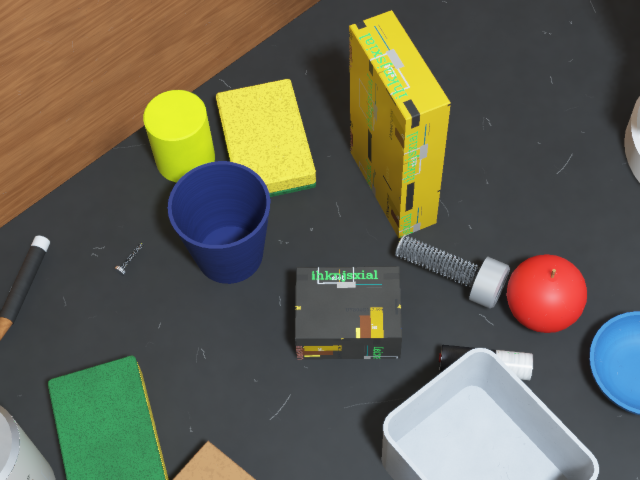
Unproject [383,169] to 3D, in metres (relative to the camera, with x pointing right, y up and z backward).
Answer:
(0.051, 0.057, -0.877)

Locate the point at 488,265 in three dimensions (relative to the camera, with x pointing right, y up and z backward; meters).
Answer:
(0.133, -0.020, -0.859)

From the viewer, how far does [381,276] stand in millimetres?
852

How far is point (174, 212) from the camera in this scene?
2.789 ft

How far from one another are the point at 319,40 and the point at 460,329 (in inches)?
12.70

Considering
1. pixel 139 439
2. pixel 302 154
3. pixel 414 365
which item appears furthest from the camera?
pixel 302 154

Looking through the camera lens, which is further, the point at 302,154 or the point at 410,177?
the point at 302,154

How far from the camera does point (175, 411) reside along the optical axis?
0.85 meters

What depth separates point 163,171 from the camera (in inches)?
37.17

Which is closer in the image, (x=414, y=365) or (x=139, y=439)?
(x=139, y=439)

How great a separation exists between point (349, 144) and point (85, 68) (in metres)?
0.43

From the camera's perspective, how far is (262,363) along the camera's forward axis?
86.4 centimetres

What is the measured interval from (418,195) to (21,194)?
0.64 meters

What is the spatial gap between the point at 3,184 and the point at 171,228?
448mm

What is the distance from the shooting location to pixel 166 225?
93.0cm

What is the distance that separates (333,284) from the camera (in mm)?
850

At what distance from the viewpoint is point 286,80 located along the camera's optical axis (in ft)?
3.19

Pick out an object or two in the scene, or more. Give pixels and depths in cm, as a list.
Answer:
- box (396,122): 79.3 cm
- cup (222,219): 91.5 cm
